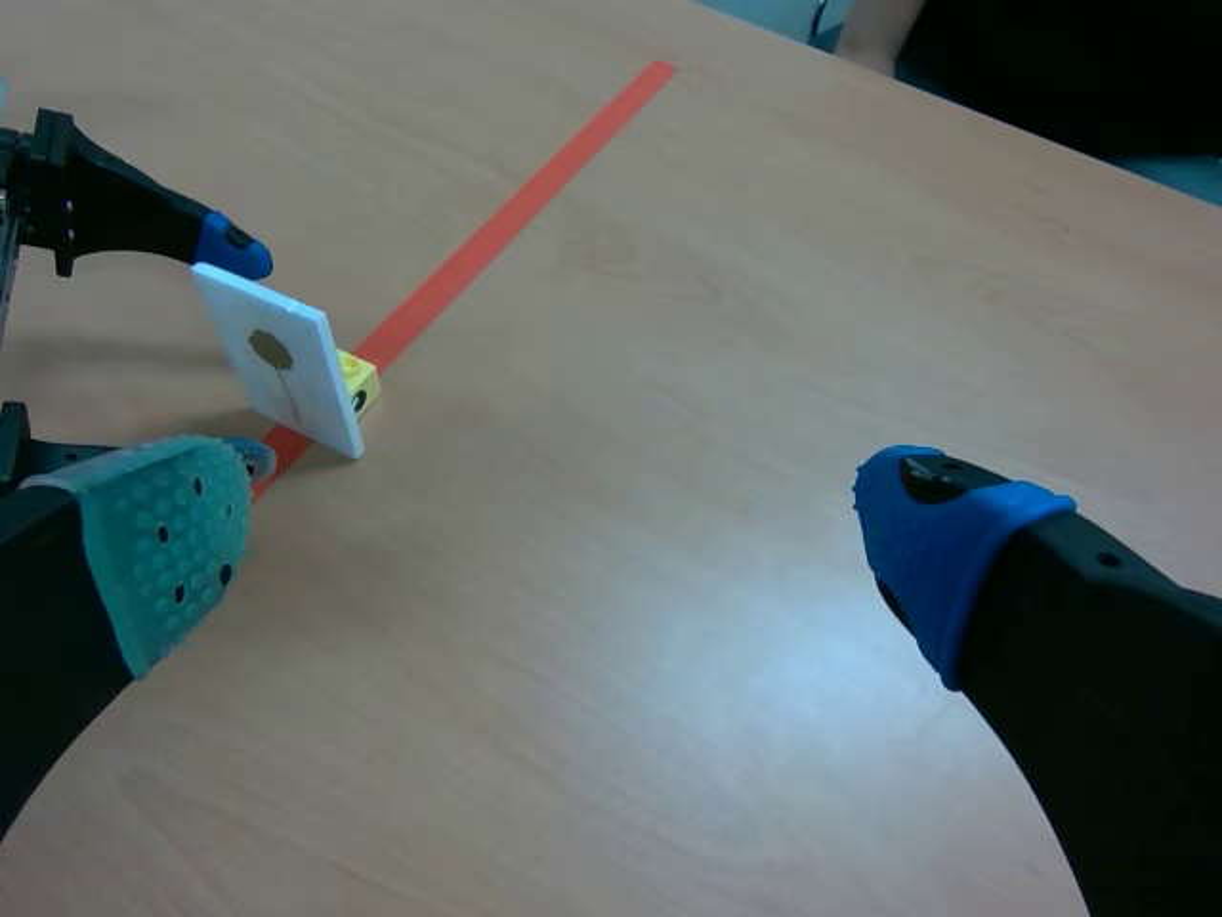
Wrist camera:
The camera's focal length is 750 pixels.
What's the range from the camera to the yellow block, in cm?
The yellow block sits 34.1 centimeters from the camera.
